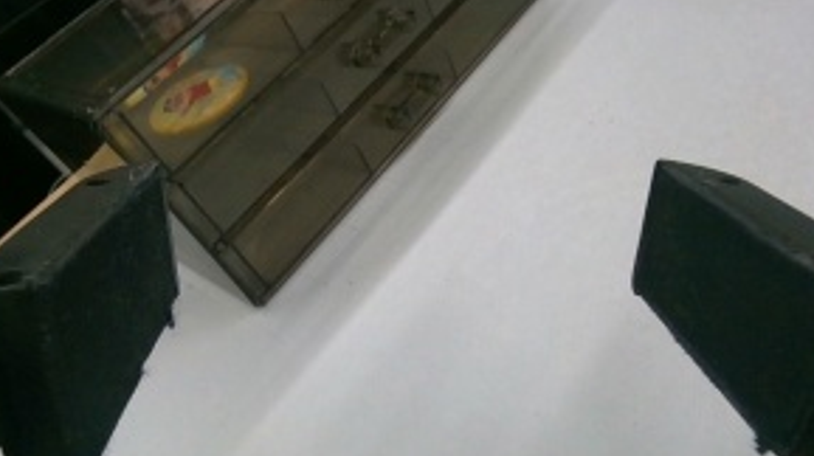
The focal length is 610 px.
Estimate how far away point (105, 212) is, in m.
0.084
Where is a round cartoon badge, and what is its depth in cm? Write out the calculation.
Location: (201, 97)
Edge pixels: (188, 78), (211, 123)
Span in pixels = sqrt((211 - 188)**2 + (123 - 78)**2) = 51 px
Real span ~ 1.8 cm
Distance = focal length * real span / span in pixels = 610 * 1.8 / 51 = 21.5 cm
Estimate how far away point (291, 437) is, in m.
0.206
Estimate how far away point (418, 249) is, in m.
0.244
